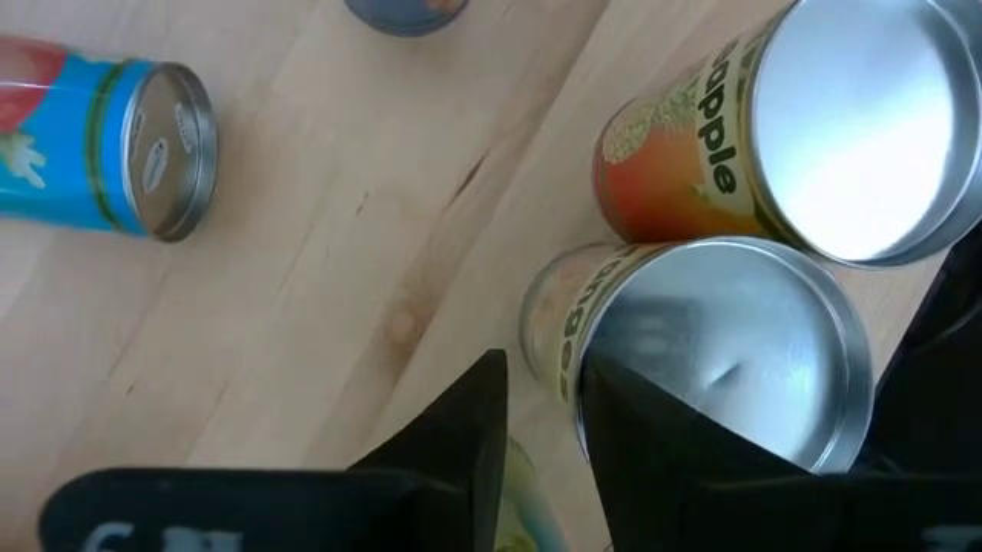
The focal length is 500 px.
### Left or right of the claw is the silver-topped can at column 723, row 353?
right

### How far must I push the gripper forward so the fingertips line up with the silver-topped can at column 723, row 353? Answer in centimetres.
0.6

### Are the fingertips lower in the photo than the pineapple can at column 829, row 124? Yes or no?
Yes

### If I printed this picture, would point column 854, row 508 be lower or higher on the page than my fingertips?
Lower

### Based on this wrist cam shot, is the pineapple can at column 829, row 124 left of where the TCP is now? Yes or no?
No

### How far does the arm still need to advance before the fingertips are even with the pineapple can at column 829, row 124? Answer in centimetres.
2.0

